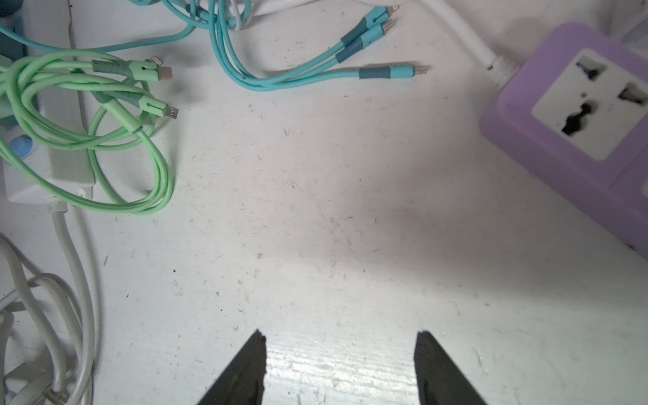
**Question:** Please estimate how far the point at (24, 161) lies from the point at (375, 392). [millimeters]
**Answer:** 289

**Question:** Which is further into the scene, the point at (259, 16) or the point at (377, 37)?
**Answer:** point at (259, 16)

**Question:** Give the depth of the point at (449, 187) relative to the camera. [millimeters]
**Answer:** 147

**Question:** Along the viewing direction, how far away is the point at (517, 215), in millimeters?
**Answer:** 136

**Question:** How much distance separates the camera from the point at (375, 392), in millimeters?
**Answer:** 158

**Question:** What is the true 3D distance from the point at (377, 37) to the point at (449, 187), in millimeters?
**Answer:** 95

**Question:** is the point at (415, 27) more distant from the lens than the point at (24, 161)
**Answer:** No.

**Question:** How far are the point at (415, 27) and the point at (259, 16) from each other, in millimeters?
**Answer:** 109

